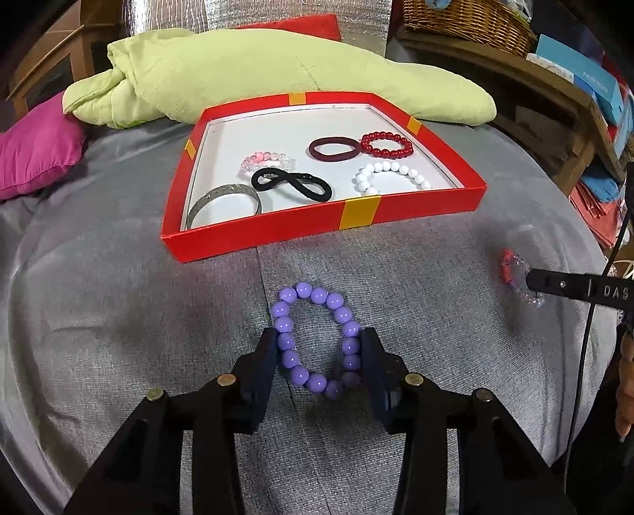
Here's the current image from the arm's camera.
How far off is the surface at [271, 308] from whoever took this picture, in millimetres? Return JSON.
Answer:
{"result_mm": 130}
For this image, determine the depth of the surface at [502, 268]. In millimetres, please. Return JSON.
Answer:
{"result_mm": 154}
What's the distance to the surface at [422, 285] from the camera position, in millimetres? Return JSON.
Answer:
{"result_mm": 144}
